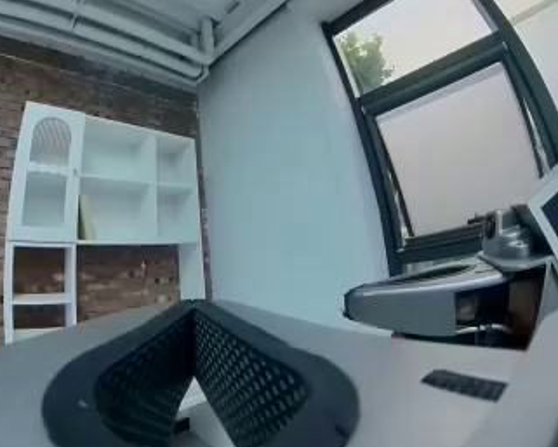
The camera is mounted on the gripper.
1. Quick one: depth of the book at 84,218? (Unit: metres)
1.000 m
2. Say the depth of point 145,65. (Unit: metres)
1.457 m
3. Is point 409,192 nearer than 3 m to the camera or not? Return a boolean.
true
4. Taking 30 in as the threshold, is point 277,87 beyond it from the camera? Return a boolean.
true
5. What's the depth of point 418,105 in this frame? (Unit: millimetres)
1417 mm
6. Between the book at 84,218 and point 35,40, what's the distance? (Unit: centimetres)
129.1 cm
